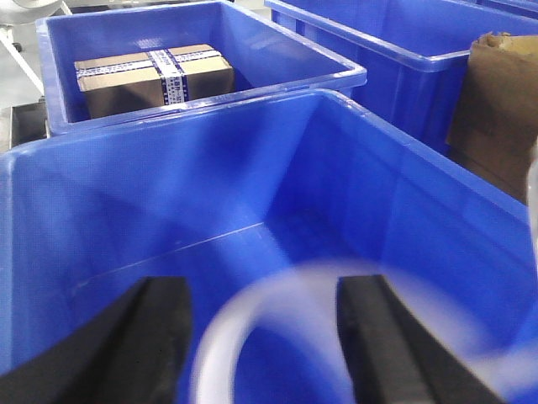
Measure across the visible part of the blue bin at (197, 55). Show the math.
Actual size ≈ 34.8 cm
Edge pixels: (43, 77), (304, 40)
Size in the image = √((304 − 43)² + (77 − 40)²) = 264 px
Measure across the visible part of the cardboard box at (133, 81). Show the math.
Actual size ≈ 23.6 cm
Edge pixels: (81, 90), (231, 67)
Size in the image = √((231 − 81)² + (90 − 67)²) = 152 px
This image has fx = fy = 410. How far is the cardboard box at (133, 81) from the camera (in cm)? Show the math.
Depth = focal length × actual size / size in the image = 410 × 23.6 / 152 = 63.7 cm
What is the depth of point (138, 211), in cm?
42.1
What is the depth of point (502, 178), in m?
0.54
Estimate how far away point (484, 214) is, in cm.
30.3
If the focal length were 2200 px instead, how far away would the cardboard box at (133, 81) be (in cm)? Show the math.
Depth = focal length × actual size / size in the image = 2200 × 23.6 / 152 = 341.6 cm
